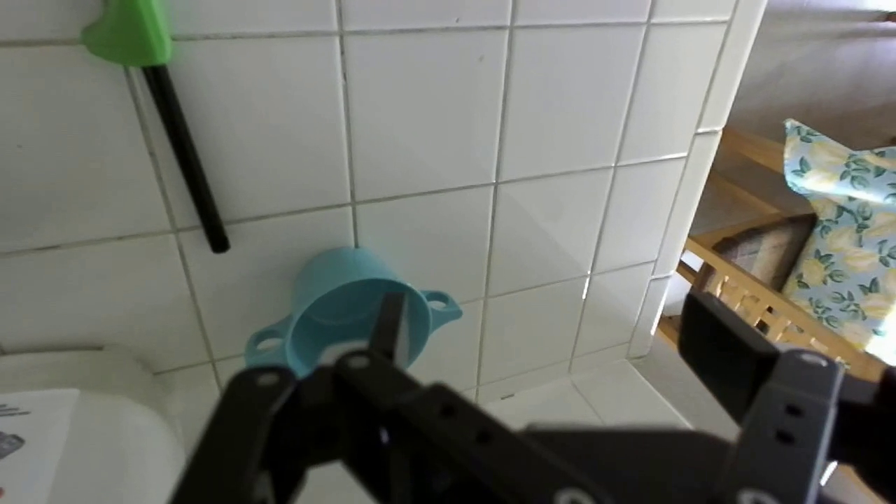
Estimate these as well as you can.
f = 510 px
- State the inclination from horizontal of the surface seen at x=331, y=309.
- 12 deg.
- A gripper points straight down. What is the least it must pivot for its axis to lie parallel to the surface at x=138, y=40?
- 80 deg.
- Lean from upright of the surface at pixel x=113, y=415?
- 4 deg.
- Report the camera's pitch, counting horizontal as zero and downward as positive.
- 51 deg.
